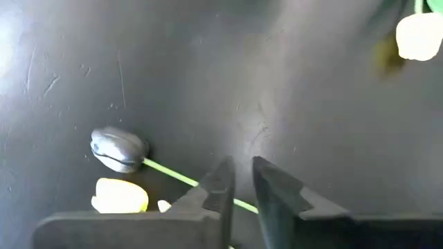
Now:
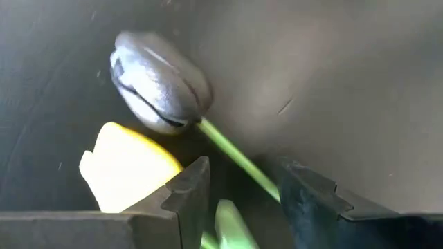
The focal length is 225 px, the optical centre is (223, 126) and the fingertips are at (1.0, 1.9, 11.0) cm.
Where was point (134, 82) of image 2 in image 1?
[104, 151]
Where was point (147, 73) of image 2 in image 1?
[110, 144]
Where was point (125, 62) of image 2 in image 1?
[98, 143]
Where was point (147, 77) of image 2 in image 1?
[110, 146]
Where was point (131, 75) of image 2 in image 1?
[102, 148]
